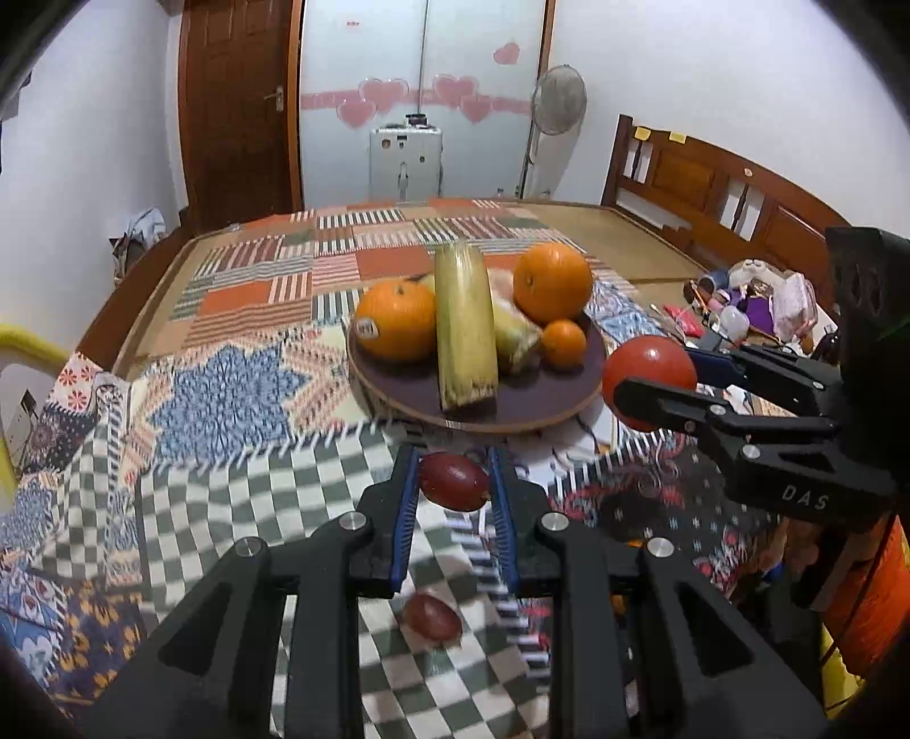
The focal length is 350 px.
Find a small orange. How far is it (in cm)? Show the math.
Position in the image: (563, 342)
Endpoints: (564, 319), (564, 369)
Size in pixels = 369 - 319 = 50 px
True size ~ 3.5 cm
Depth = focal length * true size / size in pixels = 350 * 3.5 / 50 = 24.5 cm
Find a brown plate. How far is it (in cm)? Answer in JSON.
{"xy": [541, 396], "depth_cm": 22.7}
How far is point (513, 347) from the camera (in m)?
0.225
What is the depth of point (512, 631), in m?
0.124
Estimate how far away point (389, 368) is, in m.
0.235
